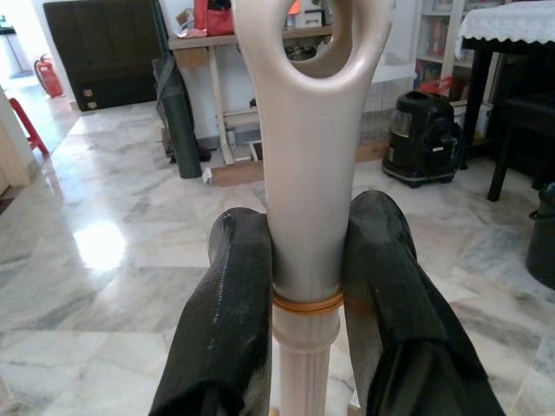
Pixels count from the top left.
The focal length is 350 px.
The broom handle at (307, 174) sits 7.3 centimetres from the camera.
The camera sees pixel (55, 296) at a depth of 122.8 centimetres.
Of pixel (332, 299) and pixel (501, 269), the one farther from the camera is pixel (501, 269).
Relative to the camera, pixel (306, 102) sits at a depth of 6.5 centimetres.
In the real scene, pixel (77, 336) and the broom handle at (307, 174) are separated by 124.0 centimetres, point to point.
